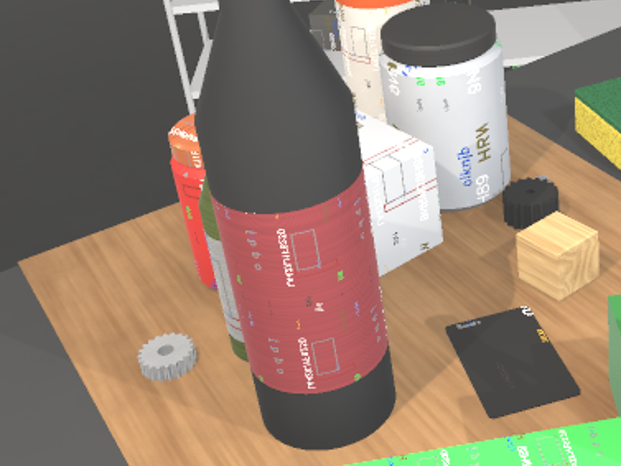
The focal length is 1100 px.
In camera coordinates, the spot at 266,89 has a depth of 491 mm.
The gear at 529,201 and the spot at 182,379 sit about 254 mm from each other.
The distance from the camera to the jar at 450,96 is 717 mm.
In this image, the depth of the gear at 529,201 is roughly 730 mm.
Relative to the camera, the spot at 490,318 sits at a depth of 664 mm.
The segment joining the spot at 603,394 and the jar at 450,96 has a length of 227 mm.
